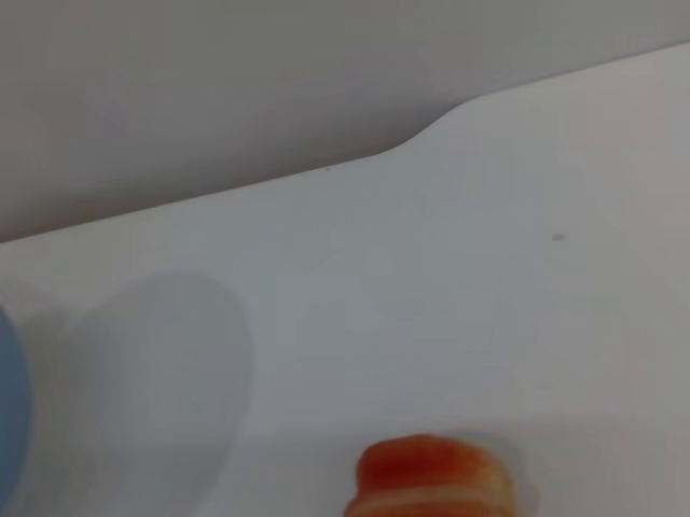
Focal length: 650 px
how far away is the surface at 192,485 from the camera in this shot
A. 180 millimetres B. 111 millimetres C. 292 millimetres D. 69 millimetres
C.
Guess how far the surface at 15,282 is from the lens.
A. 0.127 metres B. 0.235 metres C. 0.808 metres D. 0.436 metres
D.
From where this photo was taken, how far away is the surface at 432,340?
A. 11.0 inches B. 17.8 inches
A.
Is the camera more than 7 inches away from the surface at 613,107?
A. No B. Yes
B.
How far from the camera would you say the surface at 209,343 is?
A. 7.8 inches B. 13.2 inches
B.
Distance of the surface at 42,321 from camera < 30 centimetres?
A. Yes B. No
B.
